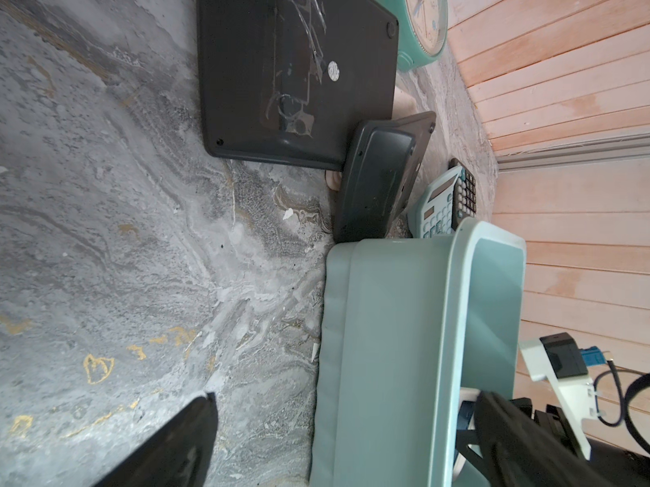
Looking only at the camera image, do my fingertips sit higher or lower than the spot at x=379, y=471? Higher
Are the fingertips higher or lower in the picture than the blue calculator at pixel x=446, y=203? Lower
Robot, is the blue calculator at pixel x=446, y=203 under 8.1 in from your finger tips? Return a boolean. False
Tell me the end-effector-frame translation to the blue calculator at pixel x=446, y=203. Right 6.2 in; down 1.8 in; forward 13.7 in
